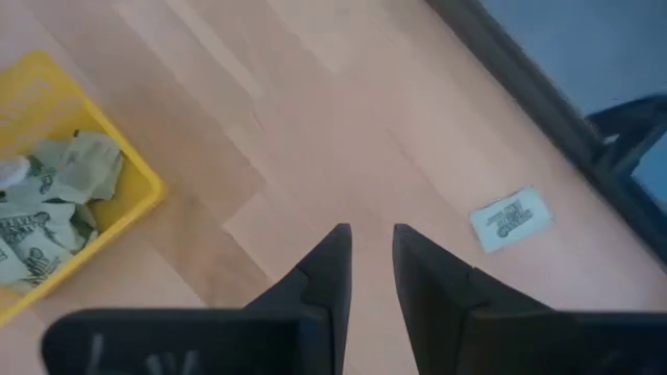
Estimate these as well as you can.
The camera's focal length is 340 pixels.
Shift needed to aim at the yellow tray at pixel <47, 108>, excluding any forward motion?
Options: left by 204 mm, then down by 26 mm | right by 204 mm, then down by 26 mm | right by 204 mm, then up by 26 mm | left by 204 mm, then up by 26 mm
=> left by 204 mm, then up by 26 mm
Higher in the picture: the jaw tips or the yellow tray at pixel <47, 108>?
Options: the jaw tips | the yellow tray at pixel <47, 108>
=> the yellow tray at pixel <47, 108>
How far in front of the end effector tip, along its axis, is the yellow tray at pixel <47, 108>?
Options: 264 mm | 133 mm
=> 133 mm
